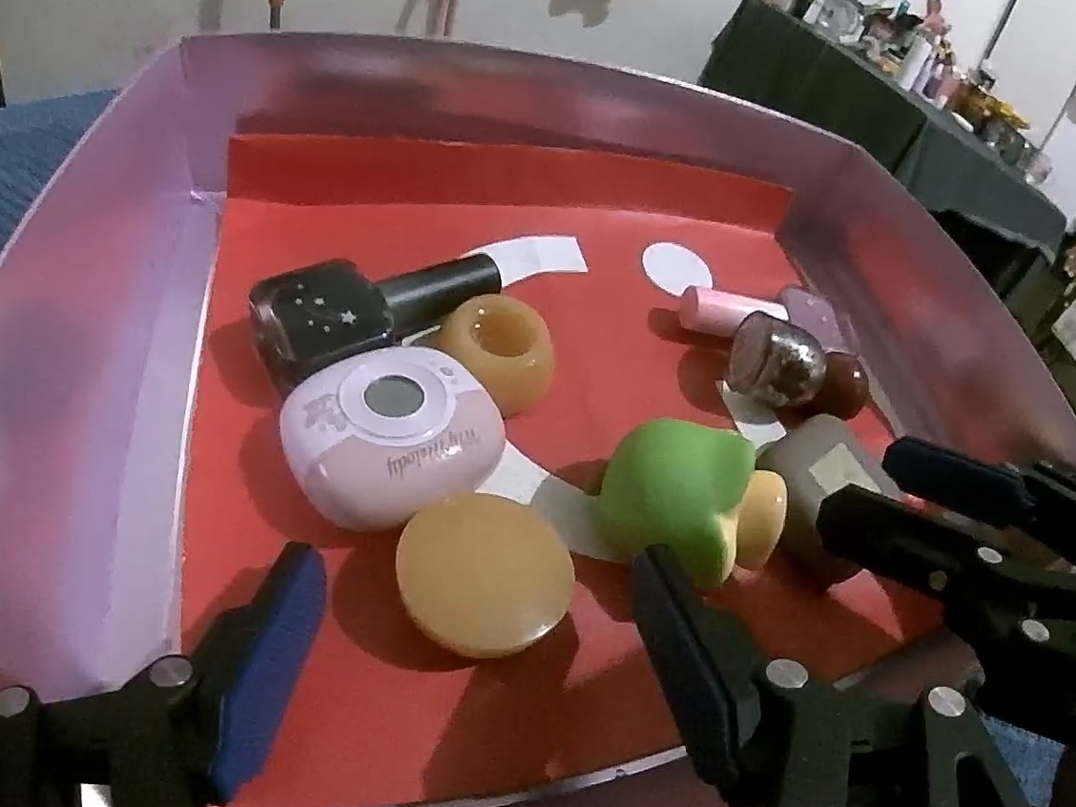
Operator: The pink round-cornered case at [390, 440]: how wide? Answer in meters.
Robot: I'd put it at 0.049 meters.
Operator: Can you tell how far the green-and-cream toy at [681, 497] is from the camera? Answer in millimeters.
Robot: Roughly 126 millimeters from the viewpoint.
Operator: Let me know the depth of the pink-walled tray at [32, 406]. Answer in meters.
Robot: I'd estimate 0.089 meters.
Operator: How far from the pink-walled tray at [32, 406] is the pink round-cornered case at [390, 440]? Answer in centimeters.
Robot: Somewhere around 7.6 centimeters.
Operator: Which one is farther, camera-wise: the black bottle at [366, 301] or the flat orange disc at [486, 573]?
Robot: That's the black bottle.
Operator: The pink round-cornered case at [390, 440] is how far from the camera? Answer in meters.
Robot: Roughly 0.126 meters.
